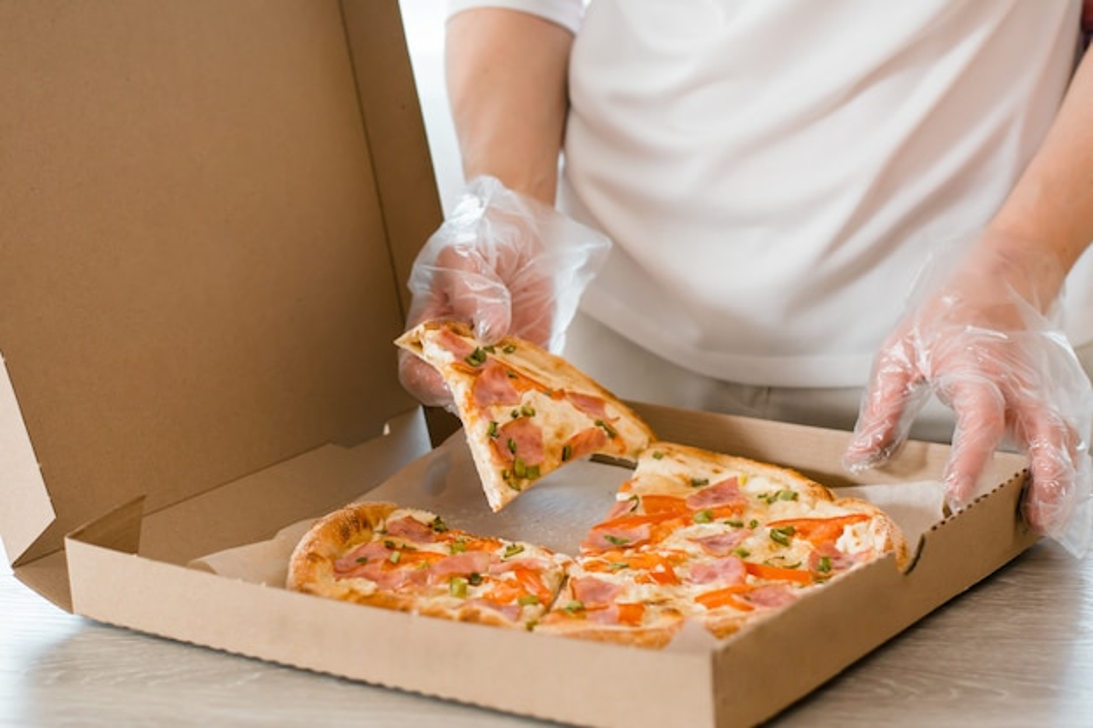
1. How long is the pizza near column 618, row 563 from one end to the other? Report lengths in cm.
Around 27.9 centimetres
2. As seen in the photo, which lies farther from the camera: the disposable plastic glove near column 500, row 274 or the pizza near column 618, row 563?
The disposable plastic glove
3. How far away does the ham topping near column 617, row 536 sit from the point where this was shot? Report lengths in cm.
Around 103.8 centimetres
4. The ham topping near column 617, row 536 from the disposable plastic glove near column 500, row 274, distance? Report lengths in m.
Around 0.218 metres
